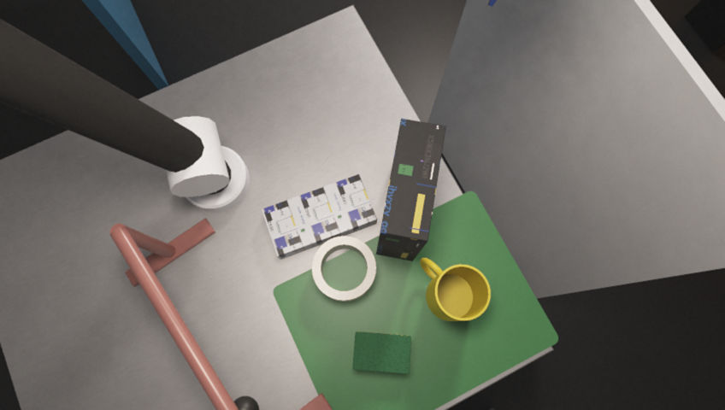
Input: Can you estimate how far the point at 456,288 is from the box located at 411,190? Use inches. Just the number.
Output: 9.7
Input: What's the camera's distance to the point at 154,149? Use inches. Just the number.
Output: 24.2
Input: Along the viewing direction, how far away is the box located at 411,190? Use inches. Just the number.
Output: 25.6
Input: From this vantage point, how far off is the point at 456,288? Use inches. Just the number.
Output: 32.0
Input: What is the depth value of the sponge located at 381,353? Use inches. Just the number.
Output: 29.9
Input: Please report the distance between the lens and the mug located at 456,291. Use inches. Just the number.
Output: 32.0
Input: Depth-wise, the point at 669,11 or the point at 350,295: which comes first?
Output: point at 350,295
